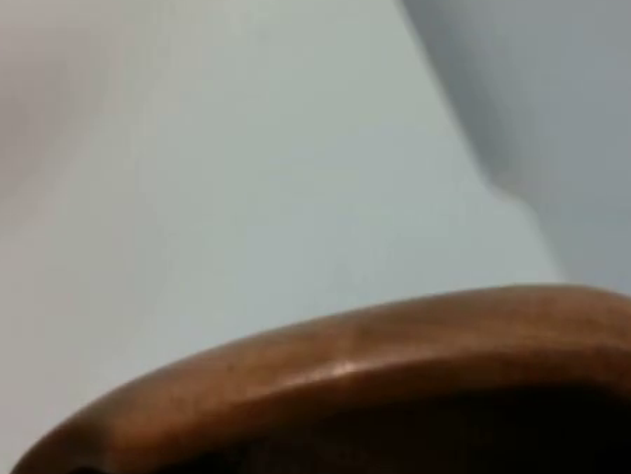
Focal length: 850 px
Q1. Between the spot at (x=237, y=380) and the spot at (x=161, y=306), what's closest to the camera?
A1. the spot at (x=237, y=380)

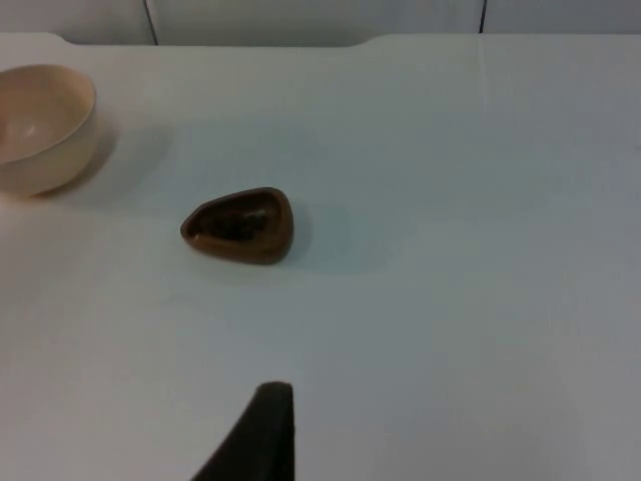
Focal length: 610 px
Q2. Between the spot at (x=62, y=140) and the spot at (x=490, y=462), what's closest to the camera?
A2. the spot at (x=490, y=462)

